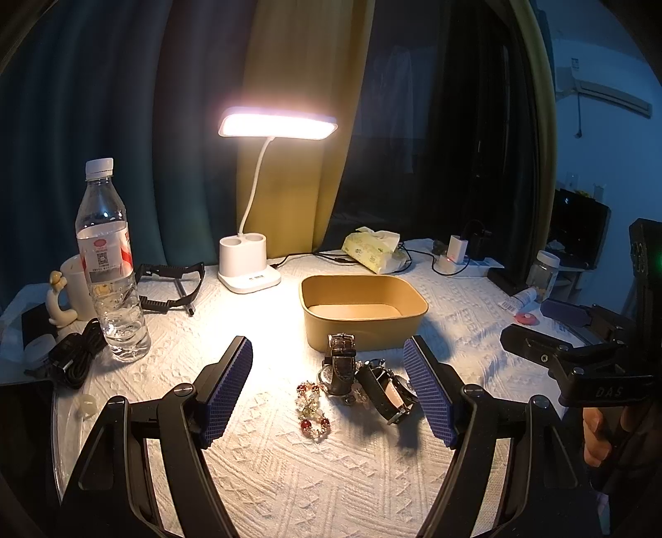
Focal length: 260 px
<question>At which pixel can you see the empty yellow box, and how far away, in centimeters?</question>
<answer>(364, 306), 39.8 centimeters</answer>
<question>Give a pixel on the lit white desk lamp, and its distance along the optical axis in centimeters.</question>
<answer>(248, 265), 44.2 centimeters</answer>
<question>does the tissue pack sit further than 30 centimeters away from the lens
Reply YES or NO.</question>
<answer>YES</answer>
